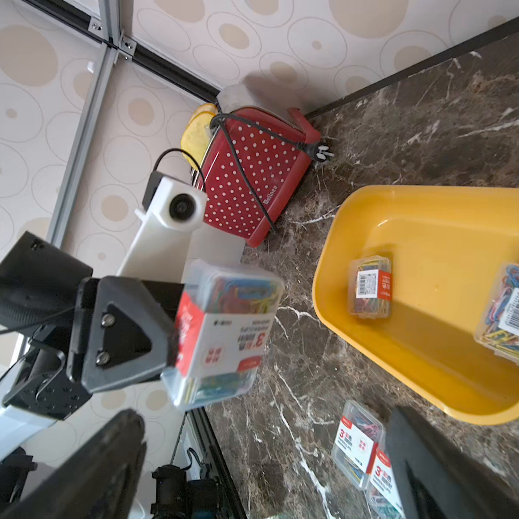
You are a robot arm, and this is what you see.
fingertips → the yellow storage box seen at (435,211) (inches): 11.6
